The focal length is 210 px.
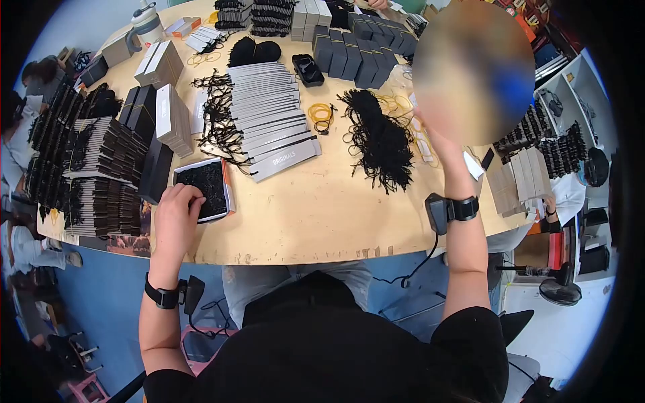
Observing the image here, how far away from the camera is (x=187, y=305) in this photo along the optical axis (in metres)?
0.271

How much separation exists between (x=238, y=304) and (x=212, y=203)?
29.0cm

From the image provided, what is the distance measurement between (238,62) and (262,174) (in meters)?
0.302

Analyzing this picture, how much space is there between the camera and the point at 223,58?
1.385 feet

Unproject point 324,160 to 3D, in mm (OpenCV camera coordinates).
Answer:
(30, -77, 393)

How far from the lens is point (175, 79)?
0.377 meters

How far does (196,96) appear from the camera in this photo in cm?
38.7

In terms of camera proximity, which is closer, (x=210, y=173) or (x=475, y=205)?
(x=475, y=205)

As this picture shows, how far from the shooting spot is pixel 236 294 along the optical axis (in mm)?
463

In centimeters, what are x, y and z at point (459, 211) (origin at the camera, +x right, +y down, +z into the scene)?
(24.0, 1.8, 26.7)

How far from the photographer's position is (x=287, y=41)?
460mm

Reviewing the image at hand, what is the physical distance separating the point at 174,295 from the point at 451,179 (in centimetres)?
46.8

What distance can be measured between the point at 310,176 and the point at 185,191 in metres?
0.221

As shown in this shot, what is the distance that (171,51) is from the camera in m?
0.319

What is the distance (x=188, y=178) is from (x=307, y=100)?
0.965ft

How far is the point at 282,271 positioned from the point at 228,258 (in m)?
0.231

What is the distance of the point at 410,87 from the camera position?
472mm

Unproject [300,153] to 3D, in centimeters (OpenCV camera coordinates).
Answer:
(-1.6, -8.7, 37.8)

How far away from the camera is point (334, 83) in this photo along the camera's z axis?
43.8 centimetres
